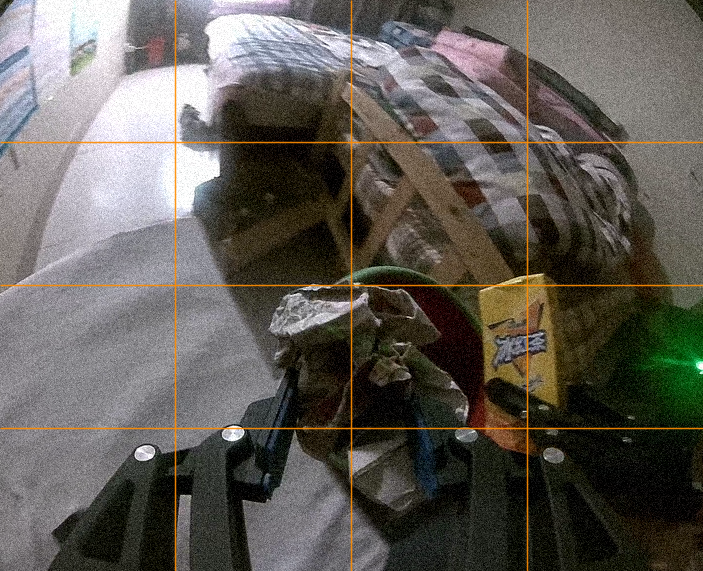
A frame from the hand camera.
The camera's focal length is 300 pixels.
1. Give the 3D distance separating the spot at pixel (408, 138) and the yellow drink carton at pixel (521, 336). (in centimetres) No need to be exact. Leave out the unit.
42
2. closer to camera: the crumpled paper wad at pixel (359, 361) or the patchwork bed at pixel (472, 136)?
crumpled paper wad
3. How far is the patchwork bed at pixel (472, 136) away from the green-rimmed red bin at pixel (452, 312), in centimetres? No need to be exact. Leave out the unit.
38
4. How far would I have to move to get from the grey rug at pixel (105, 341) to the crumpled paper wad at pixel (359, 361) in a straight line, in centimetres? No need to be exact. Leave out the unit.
28
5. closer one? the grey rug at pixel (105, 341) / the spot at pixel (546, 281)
spot at pixel (546, 281)
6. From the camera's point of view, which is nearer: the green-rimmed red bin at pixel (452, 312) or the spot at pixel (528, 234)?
green-rimmed red bin at pixel (452, 312)
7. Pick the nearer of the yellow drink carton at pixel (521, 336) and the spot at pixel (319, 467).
yellow drink carton at pixel (521, 336)
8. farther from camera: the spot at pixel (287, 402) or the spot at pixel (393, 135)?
spot at pixel (393, 135)
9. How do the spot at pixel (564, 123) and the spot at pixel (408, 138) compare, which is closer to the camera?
spot at pixel (408, 138)
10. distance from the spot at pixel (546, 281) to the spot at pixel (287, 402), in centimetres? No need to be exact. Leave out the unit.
18
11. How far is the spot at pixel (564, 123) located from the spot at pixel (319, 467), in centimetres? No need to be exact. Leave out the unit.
206
